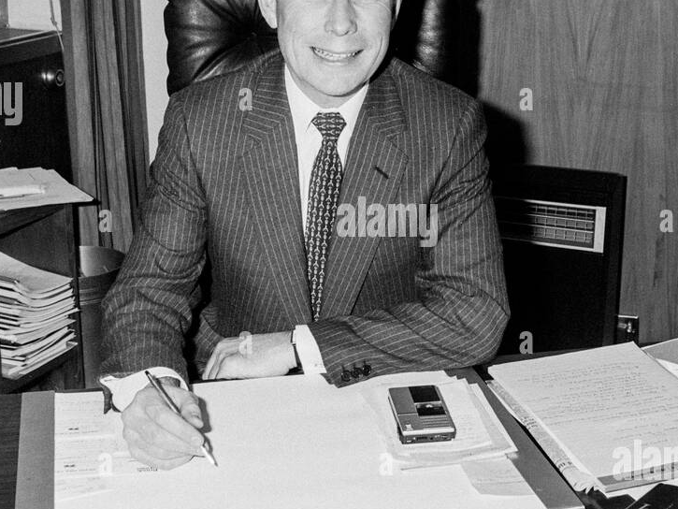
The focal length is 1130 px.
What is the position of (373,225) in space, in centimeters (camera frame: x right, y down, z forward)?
(5, -4, 172)

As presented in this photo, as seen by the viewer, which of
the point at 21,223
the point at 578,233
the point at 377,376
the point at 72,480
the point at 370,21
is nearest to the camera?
the point at 72,480

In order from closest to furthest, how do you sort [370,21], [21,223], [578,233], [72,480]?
[72,480] → [370,21] → [21,223] → [578,233]

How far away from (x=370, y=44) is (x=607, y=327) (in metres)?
1.47

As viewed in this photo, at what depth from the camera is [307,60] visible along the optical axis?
5.60 ft

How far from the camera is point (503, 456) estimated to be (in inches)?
46.7

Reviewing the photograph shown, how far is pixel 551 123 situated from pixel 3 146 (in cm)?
146

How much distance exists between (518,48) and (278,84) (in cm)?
148

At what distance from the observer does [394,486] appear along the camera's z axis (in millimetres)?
1121

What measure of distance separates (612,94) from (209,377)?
187cm

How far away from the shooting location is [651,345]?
1444 mm

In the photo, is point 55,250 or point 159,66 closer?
point 55,250

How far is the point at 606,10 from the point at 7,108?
158cm

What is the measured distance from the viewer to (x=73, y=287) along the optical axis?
108 inches

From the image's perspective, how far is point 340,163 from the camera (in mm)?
1755

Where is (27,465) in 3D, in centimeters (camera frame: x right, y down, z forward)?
(-32, 22, 119)

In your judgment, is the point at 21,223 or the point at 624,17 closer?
the point at 21,223

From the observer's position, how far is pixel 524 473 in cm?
115

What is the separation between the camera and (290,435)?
1.23 m

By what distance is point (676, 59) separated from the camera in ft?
9.77

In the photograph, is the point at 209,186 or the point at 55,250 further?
the point at 55,250

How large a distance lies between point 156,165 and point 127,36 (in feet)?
5.08

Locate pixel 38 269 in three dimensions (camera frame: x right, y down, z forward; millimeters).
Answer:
(-728, 36, 2781)
